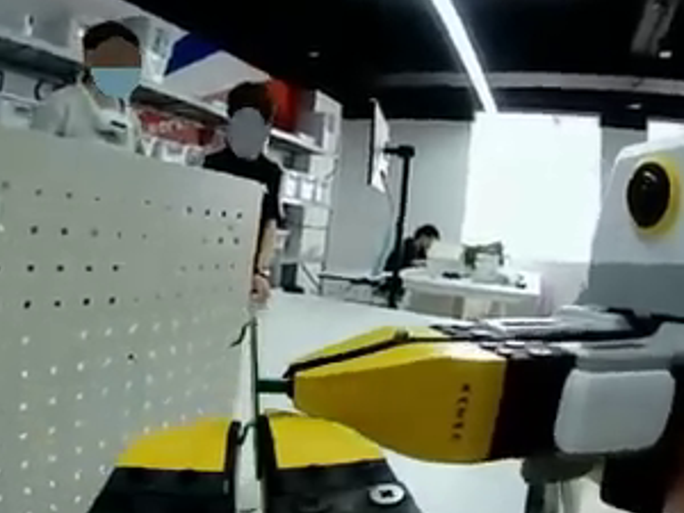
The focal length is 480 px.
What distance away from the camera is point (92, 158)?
11.80 inches

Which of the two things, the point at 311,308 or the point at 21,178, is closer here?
the point at 21,178

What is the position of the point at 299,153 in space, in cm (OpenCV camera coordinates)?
(-40.8, -100.9, 468.3)

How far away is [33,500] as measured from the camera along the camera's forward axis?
285 millimetres

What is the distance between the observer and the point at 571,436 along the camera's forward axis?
10.1 centimetres

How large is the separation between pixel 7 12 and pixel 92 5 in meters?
0.69

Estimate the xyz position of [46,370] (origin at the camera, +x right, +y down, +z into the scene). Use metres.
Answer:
(-0.203, 0.088, 0.290)

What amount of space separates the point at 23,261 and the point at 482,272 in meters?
3.89

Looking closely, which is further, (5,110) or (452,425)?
(5,110)

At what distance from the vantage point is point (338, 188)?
5480 mm

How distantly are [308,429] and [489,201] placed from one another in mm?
5554

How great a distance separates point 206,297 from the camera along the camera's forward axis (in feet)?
1.47

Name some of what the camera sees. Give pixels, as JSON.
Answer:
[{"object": "hook", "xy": [251, 368]}]

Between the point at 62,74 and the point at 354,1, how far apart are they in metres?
2.25

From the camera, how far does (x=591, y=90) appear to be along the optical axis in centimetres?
470.4

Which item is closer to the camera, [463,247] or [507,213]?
[463,247]

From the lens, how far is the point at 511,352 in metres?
0.11

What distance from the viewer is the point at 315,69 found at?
482.7 centimetres
